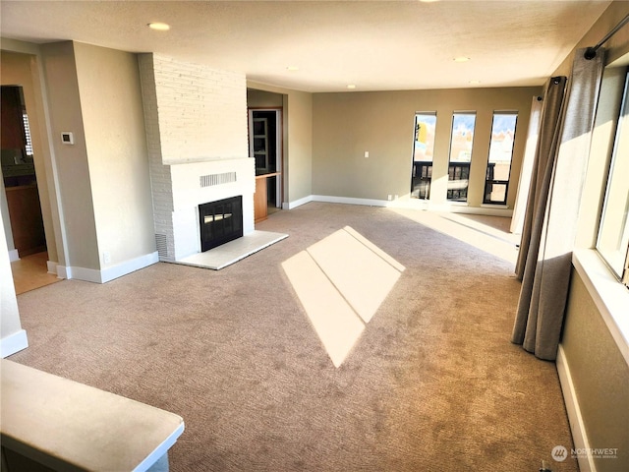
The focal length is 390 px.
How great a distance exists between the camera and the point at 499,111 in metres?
7.66

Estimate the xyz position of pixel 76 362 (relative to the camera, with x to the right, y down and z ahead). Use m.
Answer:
(-1.72, 0.91, 2.83)

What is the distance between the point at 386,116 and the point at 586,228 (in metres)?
6.32

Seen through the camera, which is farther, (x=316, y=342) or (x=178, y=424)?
(x=316, y=342)

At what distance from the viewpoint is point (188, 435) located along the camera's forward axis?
2.15 metres

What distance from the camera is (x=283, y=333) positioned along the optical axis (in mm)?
3268

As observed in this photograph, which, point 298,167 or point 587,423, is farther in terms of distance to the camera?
point 298,167

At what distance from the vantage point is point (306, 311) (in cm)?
370

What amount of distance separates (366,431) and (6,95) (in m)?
7.69

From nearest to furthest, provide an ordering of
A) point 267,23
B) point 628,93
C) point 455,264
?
point 628,93, point 267,23, point 455,264

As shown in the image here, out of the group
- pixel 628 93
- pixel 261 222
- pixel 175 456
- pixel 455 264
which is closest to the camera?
pixel 175 456

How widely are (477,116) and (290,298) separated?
19.6 feet

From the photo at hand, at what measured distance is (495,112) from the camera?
303 inches

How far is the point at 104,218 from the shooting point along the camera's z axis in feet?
14.1

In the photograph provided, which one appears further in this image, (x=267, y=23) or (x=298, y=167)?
(x=298, y=167)

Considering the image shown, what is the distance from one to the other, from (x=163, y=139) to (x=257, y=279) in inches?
80.0

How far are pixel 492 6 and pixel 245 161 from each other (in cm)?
409

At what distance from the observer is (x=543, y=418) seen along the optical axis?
90.1 inches

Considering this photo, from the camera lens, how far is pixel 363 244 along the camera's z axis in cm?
599

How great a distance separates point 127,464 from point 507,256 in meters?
5.45

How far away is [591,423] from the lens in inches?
77.3

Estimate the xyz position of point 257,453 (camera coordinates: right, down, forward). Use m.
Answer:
(-0.29, 1.12, 2.02)

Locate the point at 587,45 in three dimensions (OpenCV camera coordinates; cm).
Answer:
(216, -151, 312)
